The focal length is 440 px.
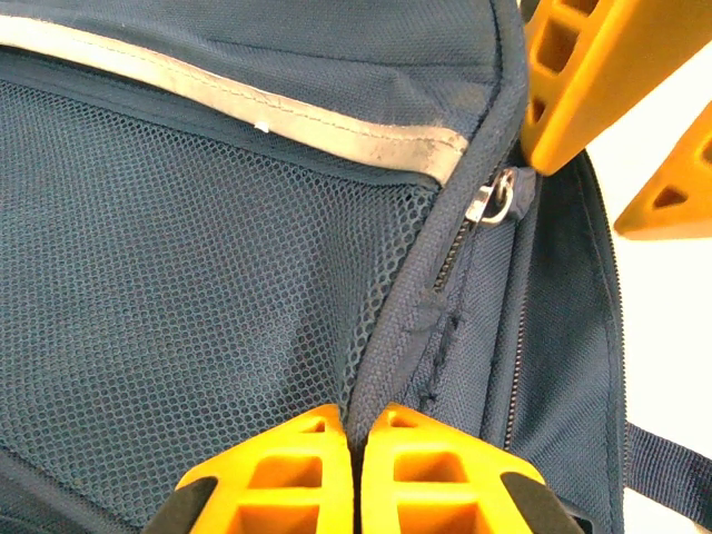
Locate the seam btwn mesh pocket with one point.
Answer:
(201, 289)

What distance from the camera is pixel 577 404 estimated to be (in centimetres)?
14.0

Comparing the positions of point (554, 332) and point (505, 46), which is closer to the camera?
point (505, 46)

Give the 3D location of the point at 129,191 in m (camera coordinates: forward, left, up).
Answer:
(0.123, 0.064, 0.021)

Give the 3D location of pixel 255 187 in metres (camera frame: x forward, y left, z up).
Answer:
(0.114, 0.025, 0.020)

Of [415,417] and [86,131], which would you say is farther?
[86,131]

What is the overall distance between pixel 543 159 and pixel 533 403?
79mm

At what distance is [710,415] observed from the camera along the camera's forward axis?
0.176 meters

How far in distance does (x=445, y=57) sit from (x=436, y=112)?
15 mm

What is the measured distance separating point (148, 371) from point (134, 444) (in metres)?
0.017

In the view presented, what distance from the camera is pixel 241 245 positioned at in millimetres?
111

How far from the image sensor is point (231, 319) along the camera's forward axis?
0.106m

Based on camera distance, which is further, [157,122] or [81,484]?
[157,122]

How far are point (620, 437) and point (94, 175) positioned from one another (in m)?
0.183

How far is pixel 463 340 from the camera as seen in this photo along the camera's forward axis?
0.105m

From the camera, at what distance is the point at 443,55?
0.090 meters

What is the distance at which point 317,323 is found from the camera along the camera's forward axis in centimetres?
10.0

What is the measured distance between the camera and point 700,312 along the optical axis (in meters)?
0.195
